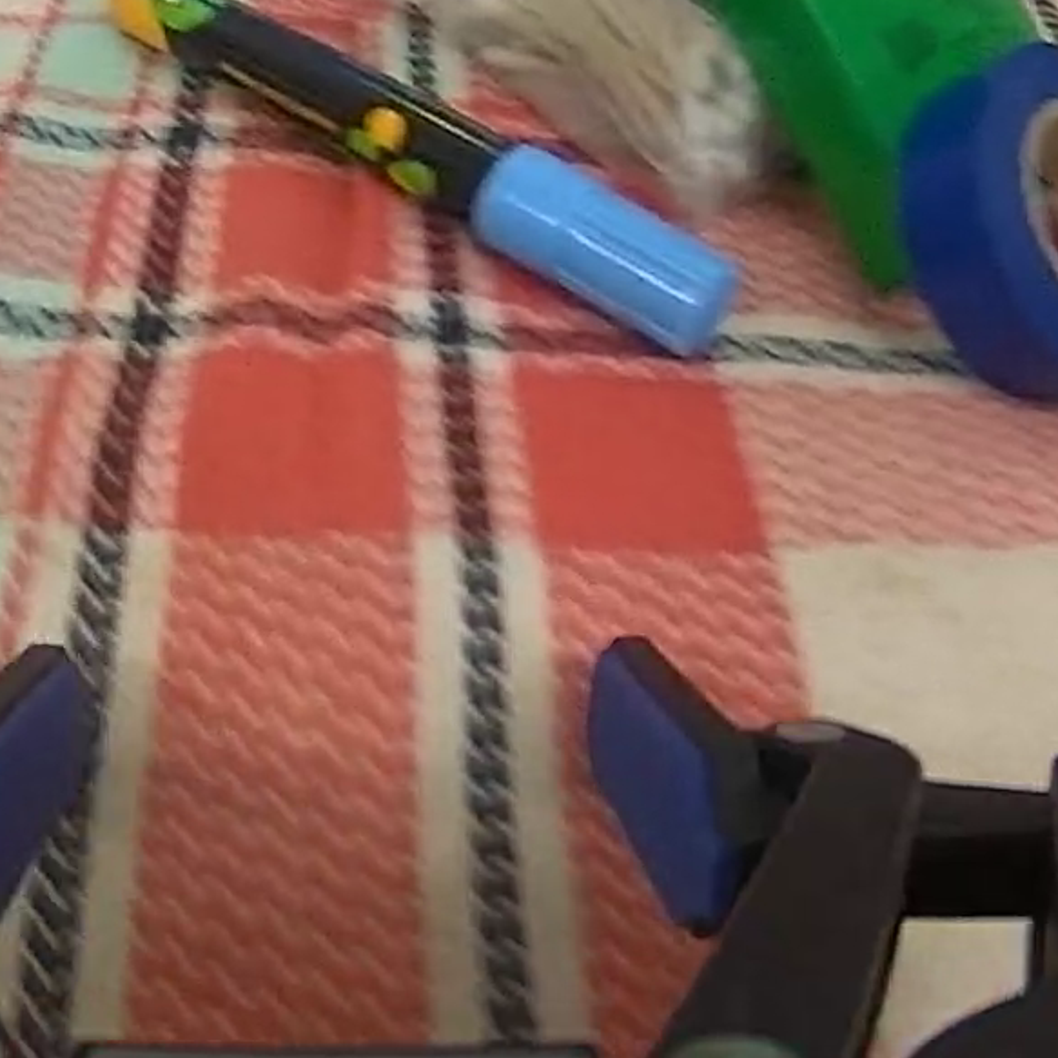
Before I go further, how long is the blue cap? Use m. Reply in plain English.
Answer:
Measured end to end, the blue cap is approximately 0.044 meters.
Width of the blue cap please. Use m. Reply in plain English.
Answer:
Side to side, the width of the blue cap is about 0.017 meters.
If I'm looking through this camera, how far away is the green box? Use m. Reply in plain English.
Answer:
The green box has a depth from the camera of 0.212 meters.
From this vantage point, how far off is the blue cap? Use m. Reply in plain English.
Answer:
Along the camera's viewing axis, the blue cap is 0.213 meters out.
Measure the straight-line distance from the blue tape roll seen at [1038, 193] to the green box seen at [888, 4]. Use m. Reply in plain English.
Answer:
Straight-line distance, the blue tape roll seen at [1038, 193] to the green box seen at [888, 4]: 0.042 meters.
